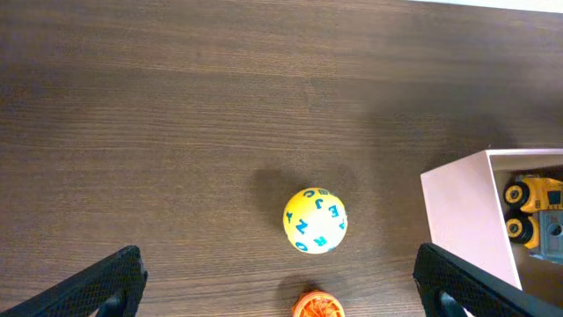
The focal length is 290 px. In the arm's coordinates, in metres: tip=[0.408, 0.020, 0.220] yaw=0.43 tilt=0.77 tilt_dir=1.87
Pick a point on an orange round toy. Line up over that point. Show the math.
Orange round toy: at (318, 303)
Going straight down, the gripper lands at: (256, 252)
Gap right in the picture ~ 0.063 m
Gap up in the picture ~ -0.049 m
Picture right, in the arm's axes = (cos(yaw), sin(yaw)) = (cos(0.43), sin(0.43)) = (0.909, 0.417)
Picture up, in the arm's axes = (-sin(yaw), cos(yaw)) = (-0.417, 0.909)
Move = gap right * picture right + gap up * picture up = 0.063 * (0.909, 0.417) + (-0.049) * (-0.417, 0.909) = (0.078, -0.018) m
New position = tip + move = (0.408, 0.020) + (0.078, -0.018) = (0.486, 0.002) m
Length of the move = sqrt(0.078**2 + (-0.018)**2) = 0.080 m
Lined up before the move (within 0.02 m)? 0.080 >= 0.02, so no
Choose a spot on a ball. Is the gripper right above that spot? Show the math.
Ball: at (315, 219)
Going straight down, the gripper lands at: (256, 252)
Gap right in the picture ~ 0.053 m
Gap up in the picture ~ 0.031 m
Picture right, in the arm's axes = (cos(yaw), sin(yaw)) = (cos(0.43), sin(0.43)) = (0.909, 0.417)
Picture up, in the arm's axes = (-sin(yaw), cos(yaw)) = (-0.417, 0.909)
Move = gap right * picture right + gap up * picture up = 0.053 * (0.909, 0.417) + 0.031 * (-0.417, 0.909) = (0.035, 0.050) m
New position = tip + move = (0.408, 0.020) + (0.035, 0.050) = (0.443, 0.070) m
Length of the move = sqrt(0.035**2 + 0.050**2) = 0.061 m
Lined up (within 0.02 m)? 0.061 >= 0.02, so no
